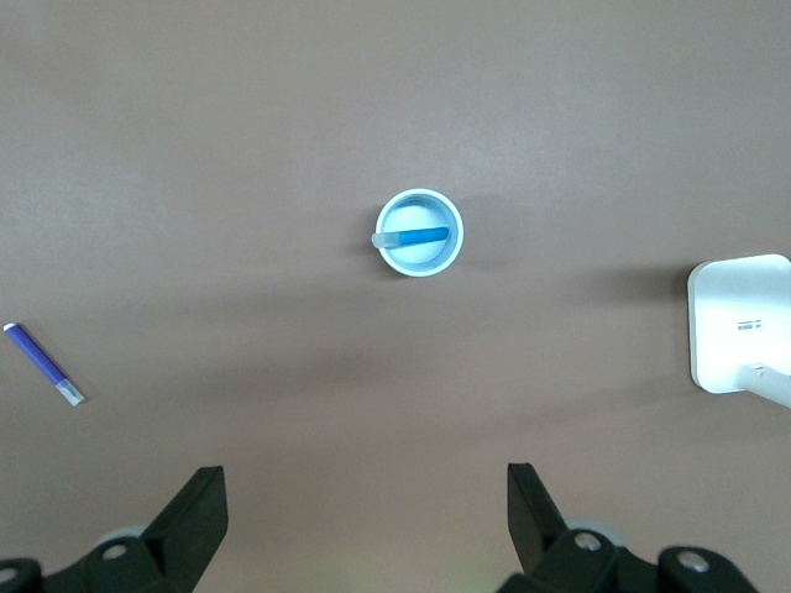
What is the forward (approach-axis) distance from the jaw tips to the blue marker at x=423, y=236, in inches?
16

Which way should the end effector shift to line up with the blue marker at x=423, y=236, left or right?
right

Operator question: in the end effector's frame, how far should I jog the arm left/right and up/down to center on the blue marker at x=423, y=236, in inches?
2 right, then 3 up

